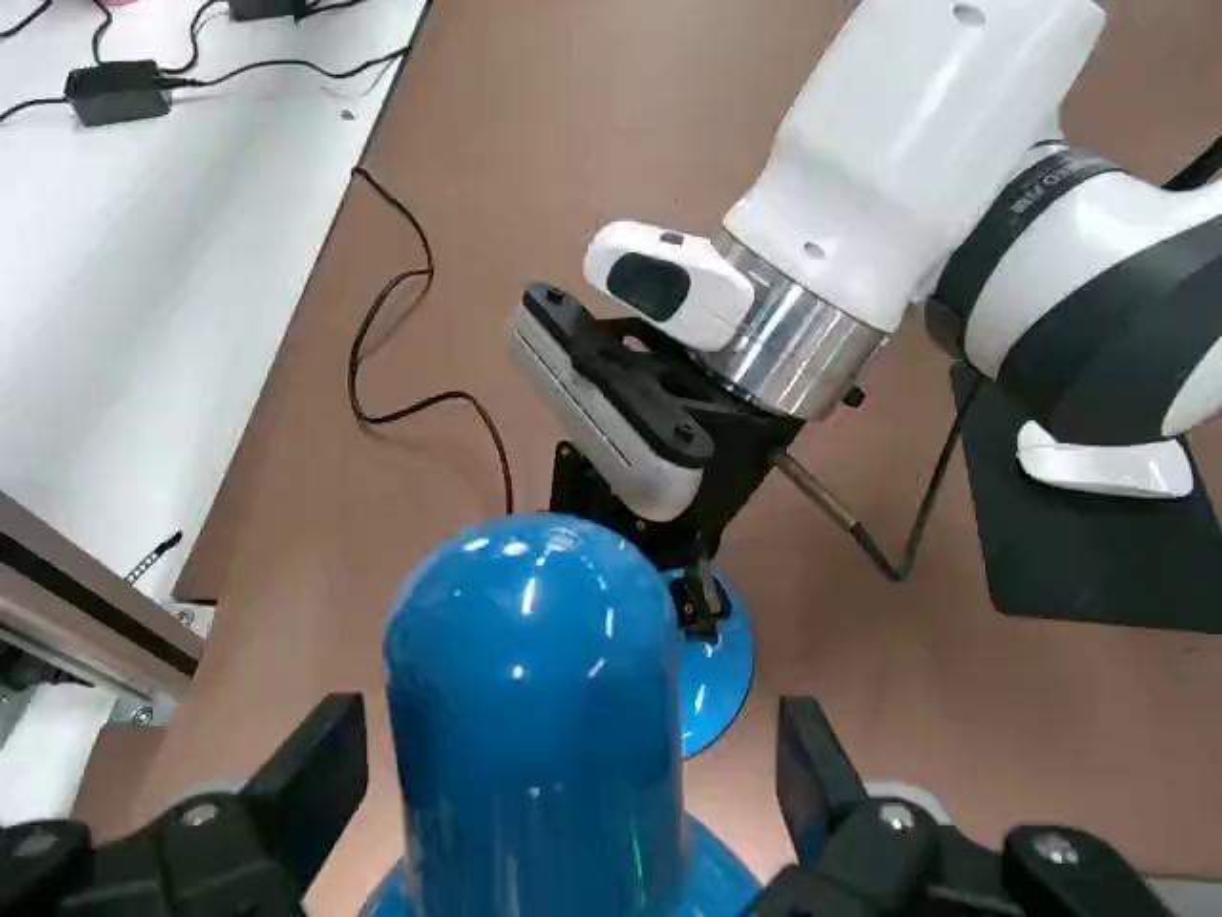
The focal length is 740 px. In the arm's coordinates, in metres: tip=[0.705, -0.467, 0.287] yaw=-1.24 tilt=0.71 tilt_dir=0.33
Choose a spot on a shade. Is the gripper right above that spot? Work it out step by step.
Shade: at (535, 686)
Going straight down, the gripper lands at: (575, 709)
Offset right in the picture ≈ -0.004 m
Offset up in the picture ≈ -0.006 m, ignoring height (the point only appears above the landing spot because of the viewpoint)
Picture right, in the arm's axes = (cos(yaw), sin(yaw)) = (cos(-1.24), sin(-1.24)) = (0.325, -0.946)
Picture up, in the arm's axes = (-sin(yaw), cos(yaw)) = (0.946, 0.325)
Move = offset right · picture right + offset up · picture up = -0.004 · (0.325, -0.946) + (-0.006) · (0.946, 0.325) = (-0.007, 0.002) m
Goal = tip + move = (0.705, -0.467) + (-0.007, 0.002) = (0.698, -0.465) m
Distance to move = √((-0.007)² + 0.002²) = 0.007 m
Lined up (within 0.02 m)? 0.007 < 0.02, so yes
